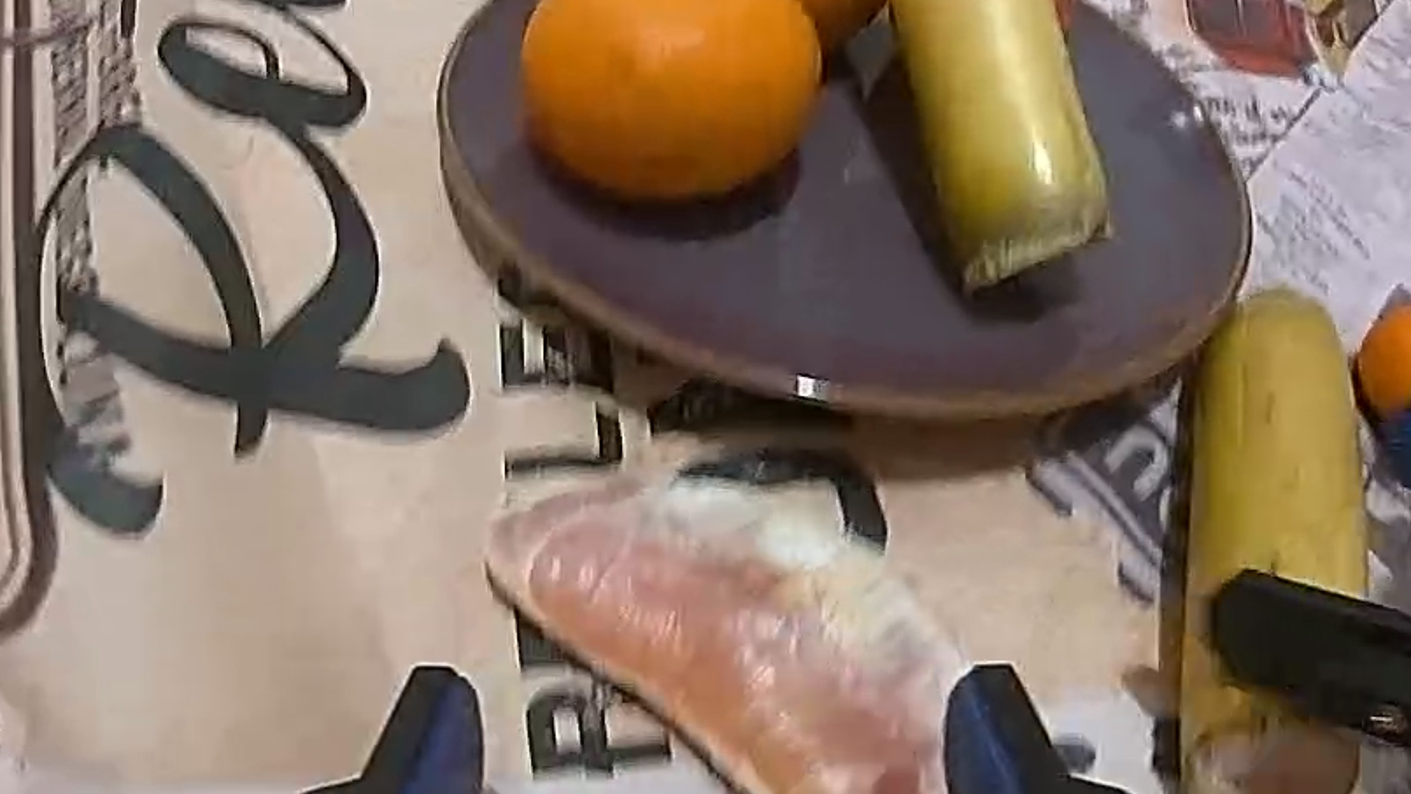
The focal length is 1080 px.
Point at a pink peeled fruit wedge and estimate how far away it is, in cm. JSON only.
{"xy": [754, 673], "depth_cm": 16.4}
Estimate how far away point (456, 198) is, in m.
0.231
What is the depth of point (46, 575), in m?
0.172
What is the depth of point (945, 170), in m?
0.216
